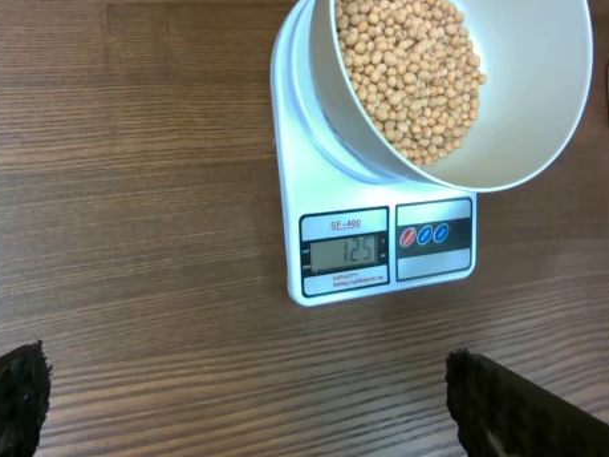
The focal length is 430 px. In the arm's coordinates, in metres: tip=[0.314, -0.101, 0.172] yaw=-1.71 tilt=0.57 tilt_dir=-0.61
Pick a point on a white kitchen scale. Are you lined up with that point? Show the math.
White kitchen scale: pixel (380, 230)
Going straight down, the gripper lands at: (174, 284)
Offset right in the picture ≈ 0.136 m
Offset up in the picture ≈ 0.036 m
Picture right, in the arm's axes = (cos(yaw), sin(yaw)) = (cos(-1.71), sin(-1.71)) = (-0.139, -0.990)
Picture up, in the arm's axes = (-sin(yaw), cos(yaw)) = (0.990, -0.139)
Move = offset right × picture right + offset up × picture up = 0.136 × (-0.139, -0.990) + 0.036 × (0.990, -0.139) = (0.017, -0.140) m
Target = tip + move = (0.314, -0.101) + (0.017, -0.140) = (0.331, -0.241) m
Distance to move = √(0.017² + (-0.140)²) = 0.141 m
Lined up (within 0.02 m)? 0.141 ≥ 0.02, so no
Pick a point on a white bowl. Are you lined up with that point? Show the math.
White bowl: pixel (527, 24)
Going straight down, the gripper lands at: (174, 284)
Offset right in the picture ≈ 0.206 m
Offset up in the picture ≈ 0.164 m
Picture right, in the arm's axes = (cos(yaw), sin(yaw)) = (cos(-1.71), sin(-1.71)) = (-0.139, -0.990)
Picture up, in the arm's axes = (-sin(yaw), cos(yaw)) = (0.990, -0.139)
Move = offset right × picture right + offset up × picture up = 0.206 × (-0.139, -0.990) + 0.164 × (0.990, -0.139) = (0.134, -0.227) m
Target = tip + move = (0.314, -0.101) + (0.134, -0.227) = (0.448, -0.328) m
Distance to move = √(0.134² + (-0.227)²) = 0.264 m
Lined up (within 0.02 m)? 0.264 ≥ 0.02, so no
